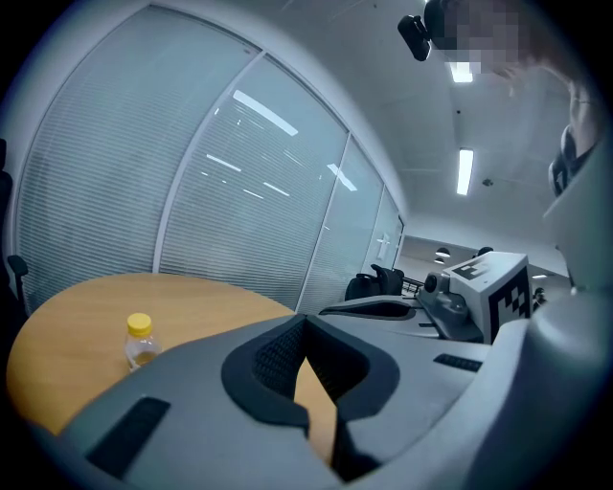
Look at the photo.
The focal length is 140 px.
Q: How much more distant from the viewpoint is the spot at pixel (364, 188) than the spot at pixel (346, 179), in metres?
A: 0.27 m
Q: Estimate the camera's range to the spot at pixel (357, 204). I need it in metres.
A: 1.65 m
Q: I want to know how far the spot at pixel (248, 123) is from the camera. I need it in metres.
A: 0.72 m
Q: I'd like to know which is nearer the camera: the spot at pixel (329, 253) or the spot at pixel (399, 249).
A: the spot at pixel (329, 253)
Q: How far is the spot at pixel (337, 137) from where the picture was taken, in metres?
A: 1.22 m
